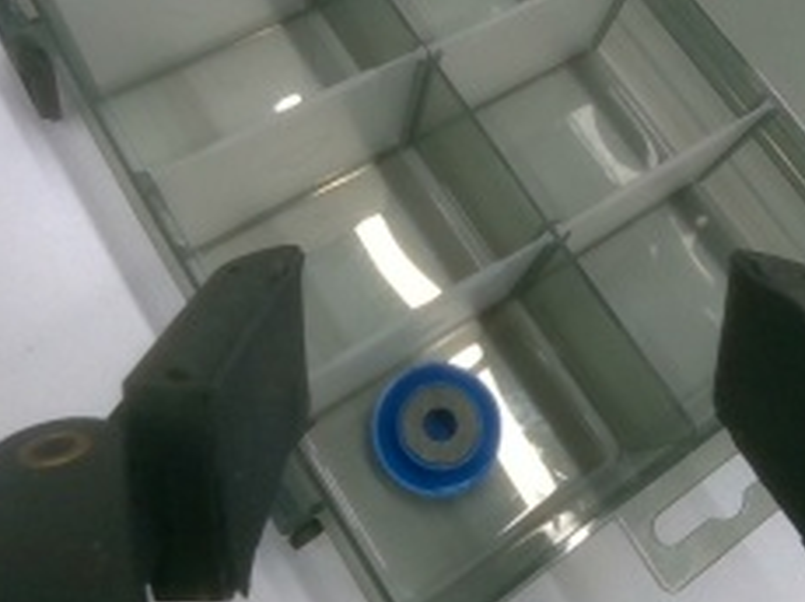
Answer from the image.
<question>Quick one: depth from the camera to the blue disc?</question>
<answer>about 6.7 in</answer>
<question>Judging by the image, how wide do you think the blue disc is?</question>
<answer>about 1.1 in</answer>
